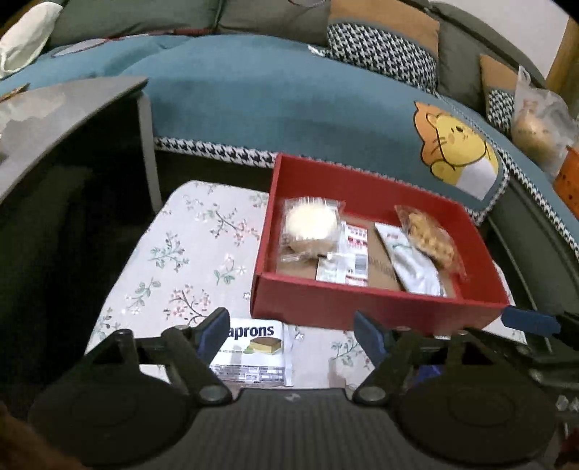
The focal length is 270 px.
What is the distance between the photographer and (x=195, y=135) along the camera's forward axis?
1.221 feet

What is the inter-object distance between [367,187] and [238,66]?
27.2cm

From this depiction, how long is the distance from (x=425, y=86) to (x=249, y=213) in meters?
0.672

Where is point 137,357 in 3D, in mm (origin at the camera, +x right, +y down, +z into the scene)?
(-54, 37, 78)

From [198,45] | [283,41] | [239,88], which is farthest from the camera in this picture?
[283,41]

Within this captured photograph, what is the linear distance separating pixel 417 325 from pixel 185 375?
0.245 metres

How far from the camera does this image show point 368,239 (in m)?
0.345

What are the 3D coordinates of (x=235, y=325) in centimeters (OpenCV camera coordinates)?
(-4.9, 6.4, 22.2)

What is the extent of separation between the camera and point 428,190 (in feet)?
1.490

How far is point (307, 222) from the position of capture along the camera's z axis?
0.275 meters

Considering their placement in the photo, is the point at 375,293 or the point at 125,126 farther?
the point at 125,126

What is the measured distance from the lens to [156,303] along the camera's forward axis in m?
0.236

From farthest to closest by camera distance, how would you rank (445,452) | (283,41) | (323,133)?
(283,41), (323,133), (445,452)

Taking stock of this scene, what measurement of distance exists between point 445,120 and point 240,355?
49.6cm

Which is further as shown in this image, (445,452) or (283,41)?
(283,41)

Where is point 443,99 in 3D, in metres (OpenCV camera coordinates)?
(0.507, -0.513, 0.699)

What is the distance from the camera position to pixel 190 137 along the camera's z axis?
0.375 m

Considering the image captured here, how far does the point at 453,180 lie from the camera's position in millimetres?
435

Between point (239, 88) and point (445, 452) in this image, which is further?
point (239, 88)

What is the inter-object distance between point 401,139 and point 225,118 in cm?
27.9

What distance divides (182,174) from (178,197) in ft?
0.379

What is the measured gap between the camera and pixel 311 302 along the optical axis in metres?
0.217

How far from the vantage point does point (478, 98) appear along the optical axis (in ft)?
2.280
